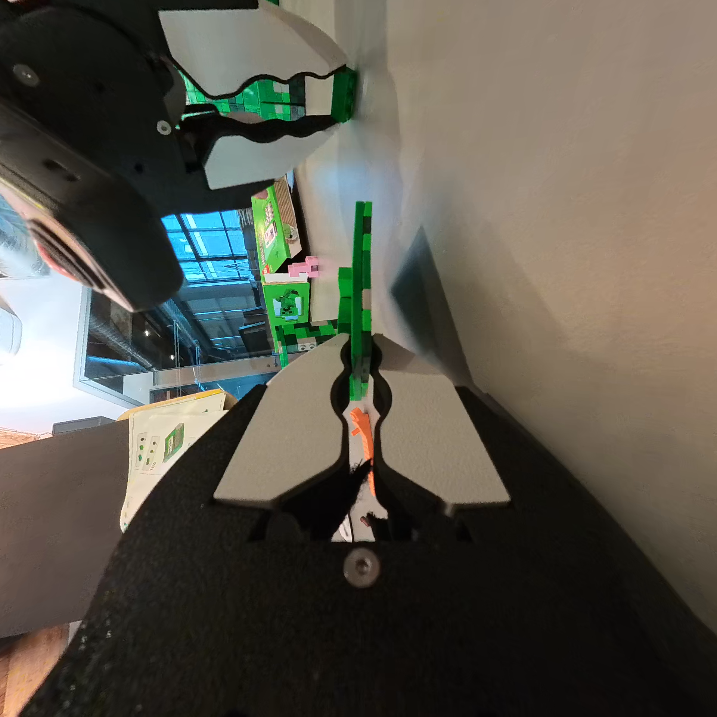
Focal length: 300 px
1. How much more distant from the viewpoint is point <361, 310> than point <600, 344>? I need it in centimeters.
4.0 cm
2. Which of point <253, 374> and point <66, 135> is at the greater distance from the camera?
point <253, 374>
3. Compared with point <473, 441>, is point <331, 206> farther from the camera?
yes
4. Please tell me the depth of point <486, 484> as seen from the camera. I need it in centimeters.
6.7 cm
